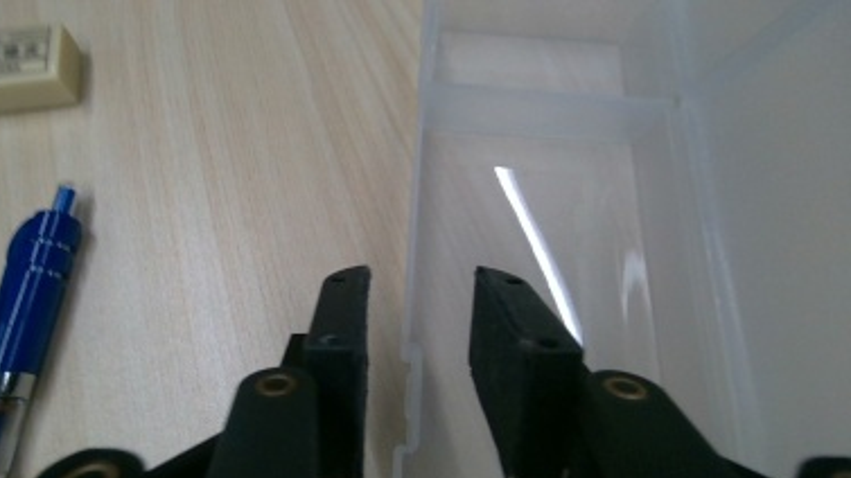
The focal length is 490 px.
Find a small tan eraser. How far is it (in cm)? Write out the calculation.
Location: (14, 66)
Opposite edges: (10, 29), (18, 110)
Apparent size = sqrt((18 - 10)^2 + (110 - 29)^2) = 81 px
Real size: about 2.4 cm
Distance = focal length * real size / apparent size = 490 * 2.4 / 81 = 14.5 cm
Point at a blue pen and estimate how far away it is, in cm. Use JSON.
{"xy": [44, 242], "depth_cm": 12.7}
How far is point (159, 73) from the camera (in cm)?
16.0
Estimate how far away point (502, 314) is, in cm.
8.3
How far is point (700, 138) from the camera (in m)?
0.154
